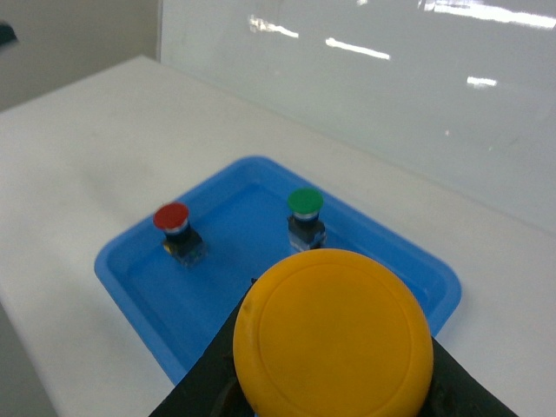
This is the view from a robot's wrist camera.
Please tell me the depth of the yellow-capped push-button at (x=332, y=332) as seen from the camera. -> Maybe 6.5 centimetres.
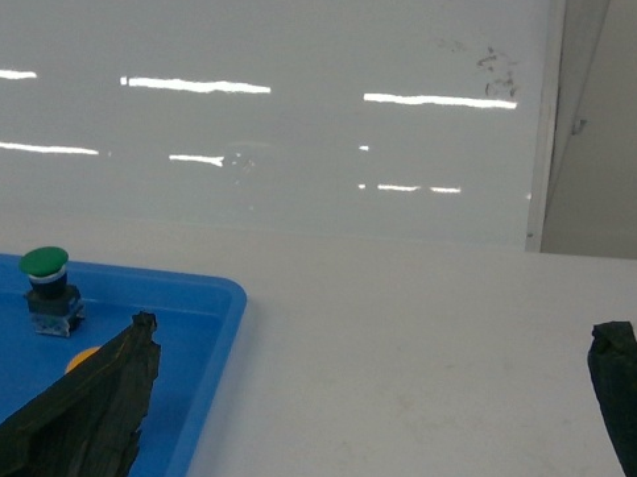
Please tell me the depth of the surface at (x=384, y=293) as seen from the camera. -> Maybe 54.7 centimetres.
